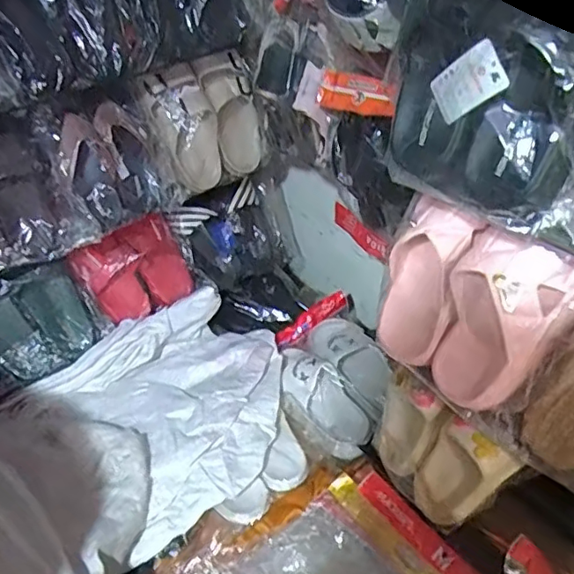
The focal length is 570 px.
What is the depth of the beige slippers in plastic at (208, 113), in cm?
103.8
